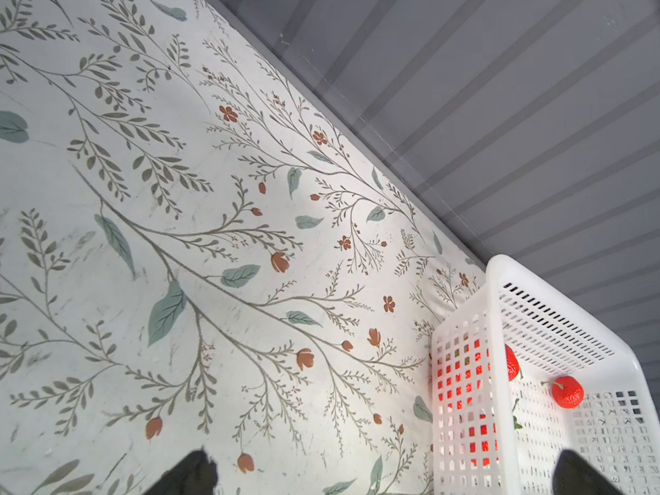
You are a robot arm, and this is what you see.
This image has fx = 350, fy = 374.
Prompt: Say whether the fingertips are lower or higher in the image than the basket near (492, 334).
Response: The fingertips are lower in the image.

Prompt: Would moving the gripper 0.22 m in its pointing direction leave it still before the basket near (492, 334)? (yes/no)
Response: No.

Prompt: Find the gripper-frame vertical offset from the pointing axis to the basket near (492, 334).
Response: Shift 0.070 m down.

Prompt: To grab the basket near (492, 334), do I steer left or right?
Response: Right, no doubt.

